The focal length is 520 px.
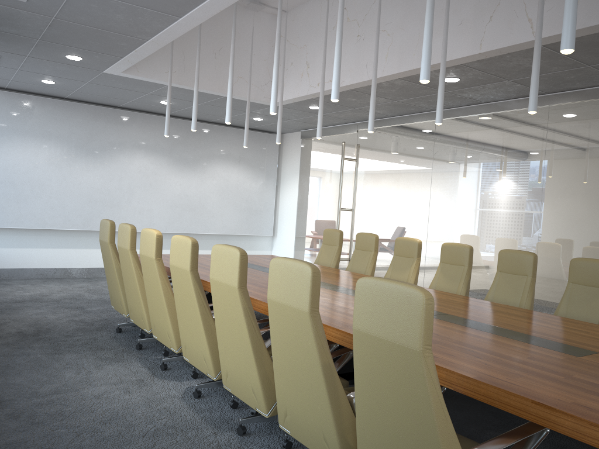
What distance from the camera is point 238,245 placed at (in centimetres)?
1248

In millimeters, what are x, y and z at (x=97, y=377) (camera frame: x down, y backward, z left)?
(1423, -4807, 1873)

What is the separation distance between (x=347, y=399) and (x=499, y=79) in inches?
205

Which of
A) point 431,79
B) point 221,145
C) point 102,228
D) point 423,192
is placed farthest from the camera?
point 221,145

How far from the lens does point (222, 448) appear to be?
3.60 meters

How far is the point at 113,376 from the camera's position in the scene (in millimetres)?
4866

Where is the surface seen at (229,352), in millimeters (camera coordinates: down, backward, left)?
(931, -3761, 507)

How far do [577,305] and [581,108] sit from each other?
3134 mm

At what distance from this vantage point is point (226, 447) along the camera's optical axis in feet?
11.8

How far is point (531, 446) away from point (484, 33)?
4463mm

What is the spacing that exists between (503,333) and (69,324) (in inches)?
211

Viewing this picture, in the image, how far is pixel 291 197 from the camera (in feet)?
40.7

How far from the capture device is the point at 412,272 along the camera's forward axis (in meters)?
6.70

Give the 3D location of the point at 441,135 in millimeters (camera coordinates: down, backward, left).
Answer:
(-1498, -8713, -2383)

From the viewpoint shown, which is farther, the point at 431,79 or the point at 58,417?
the point at 431,79

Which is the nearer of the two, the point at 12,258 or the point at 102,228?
the point at 102,228

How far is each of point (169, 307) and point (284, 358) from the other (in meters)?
2.04

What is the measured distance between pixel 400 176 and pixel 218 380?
19.5 ft

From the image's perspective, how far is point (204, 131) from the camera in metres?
11.6

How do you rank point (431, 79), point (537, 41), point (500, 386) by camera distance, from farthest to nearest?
point (431, 79) → point (537, 41) → point (500, 386)

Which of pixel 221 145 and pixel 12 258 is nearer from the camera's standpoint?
pixel 12 258

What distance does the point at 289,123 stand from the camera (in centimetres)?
1111

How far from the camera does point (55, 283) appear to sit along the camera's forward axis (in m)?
9.64
